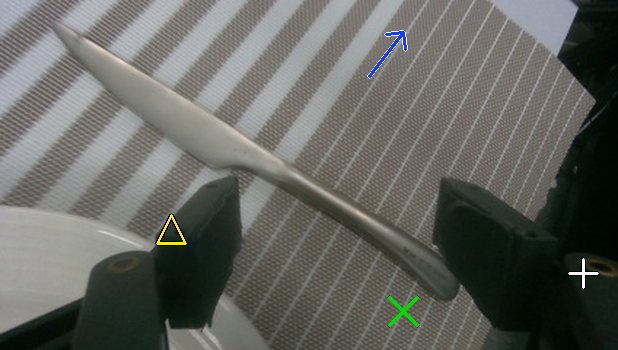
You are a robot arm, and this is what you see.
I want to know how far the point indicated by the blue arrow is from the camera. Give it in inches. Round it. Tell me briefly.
8 in.

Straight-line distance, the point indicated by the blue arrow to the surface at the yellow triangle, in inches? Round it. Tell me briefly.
Looks like 8 in.

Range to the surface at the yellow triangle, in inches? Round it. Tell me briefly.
Roughly 3 in from the viewpoint.

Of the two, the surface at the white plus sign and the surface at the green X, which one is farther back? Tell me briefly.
The surface at the green X is further.

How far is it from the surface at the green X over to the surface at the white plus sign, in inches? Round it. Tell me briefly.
Roughly 5 in.

